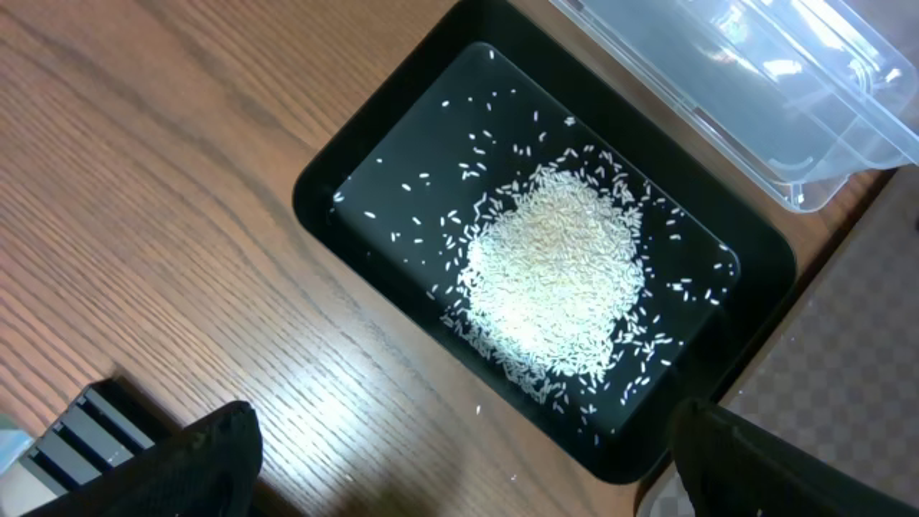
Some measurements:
**Align with the black tray at (x=486, y=56): left or right?
A. right B. left**
A.

**In the image, to point at the black tray at (x=486, y=56), up or down for the end effector?
A. down B. up**
B.

**Along the gripper's forward direction, how far do the fingertips have left to the black tray at (x=486, y=56)?
A. 5.3 inches B. 7.7 inches C. 3.7 inches D. 11.1 inches**
D.

